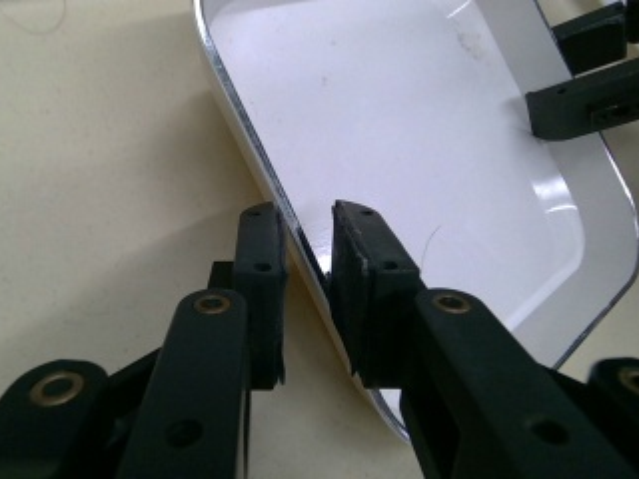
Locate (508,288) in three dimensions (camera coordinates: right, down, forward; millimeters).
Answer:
(68, 18, 164)

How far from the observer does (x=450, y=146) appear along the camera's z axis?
16.9 centimetres

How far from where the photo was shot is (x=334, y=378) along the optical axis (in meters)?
0.123

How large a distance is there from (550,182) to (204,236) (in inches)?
5.81

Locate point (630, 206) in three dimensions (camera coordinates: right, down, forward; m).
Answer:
(0.122, -0.013, 0.183)

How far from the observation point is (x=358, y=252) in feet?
0.273

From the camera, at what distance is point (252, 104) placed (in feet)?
0.420

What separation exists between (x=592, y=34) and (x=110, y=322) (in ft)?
0.690

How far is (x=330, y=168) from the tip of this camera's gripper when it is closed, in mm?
35

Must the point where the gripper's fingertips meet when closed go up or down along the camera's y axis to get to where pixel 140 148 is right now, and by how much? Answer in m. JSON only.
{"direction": "up", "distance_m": 0.029}

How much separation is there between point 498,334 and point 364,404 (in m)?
0.068

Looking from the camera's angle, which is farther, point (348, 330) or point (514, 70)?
point (514, 70)

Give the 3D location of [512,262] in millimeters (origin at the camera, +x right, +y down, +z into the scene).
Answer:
(72, 9, 170)

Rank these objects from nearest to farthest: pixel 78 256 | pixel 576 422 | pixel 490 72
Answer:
pixel 576 422
pixel 78 256
pixel 490 72

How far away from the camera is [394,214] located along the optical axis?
0.147 meters

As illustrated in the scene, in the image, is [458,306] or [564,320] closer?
[458,306]

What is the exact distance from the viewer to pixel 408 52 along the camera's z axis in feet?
0.549

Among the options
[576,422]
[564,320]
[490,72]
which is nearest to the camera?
[576,422]

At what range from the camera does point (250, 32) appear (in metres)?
0.134

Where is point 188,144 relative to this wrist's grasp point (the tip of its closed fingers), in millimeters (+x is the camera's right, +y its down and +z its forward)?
(-39, -31, 17)

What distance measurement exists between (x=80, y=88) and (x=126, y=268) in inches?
2.23

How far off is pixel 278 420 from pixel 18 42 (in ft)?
0.423

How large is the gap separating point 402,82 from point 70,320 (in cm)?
13.5

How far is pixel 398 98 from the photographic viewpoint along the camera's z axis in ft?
0.527

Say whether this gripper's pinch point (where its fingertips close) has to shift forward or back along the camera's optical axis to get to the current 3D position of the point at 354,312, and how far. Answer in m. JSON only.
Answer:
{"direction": "back", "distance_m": 0.029}

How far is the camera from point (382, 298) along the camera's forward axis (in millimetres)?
77

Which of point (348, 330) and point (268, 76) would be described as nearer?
point (348, 330)
